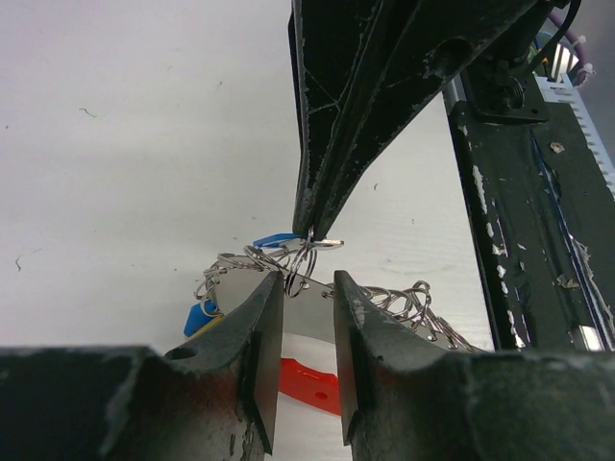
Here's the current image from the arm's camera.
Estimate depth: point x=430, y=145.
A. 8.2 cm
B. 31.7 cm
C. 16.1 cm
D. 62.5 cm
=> B
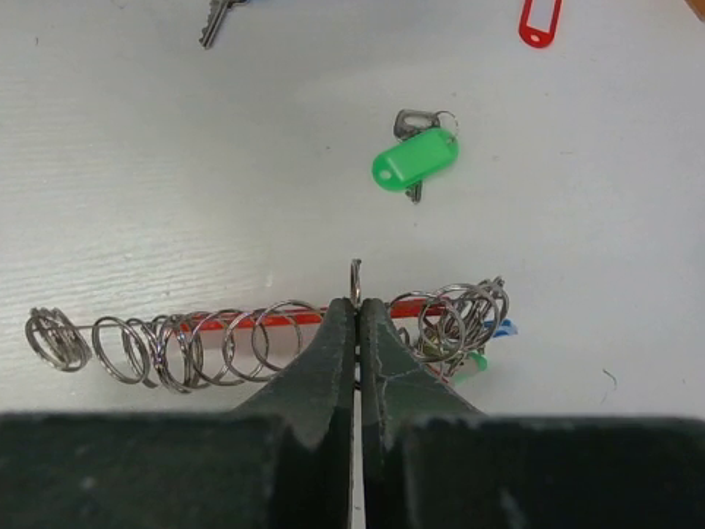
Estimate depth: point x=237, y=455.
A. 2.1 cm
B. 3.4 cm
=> B
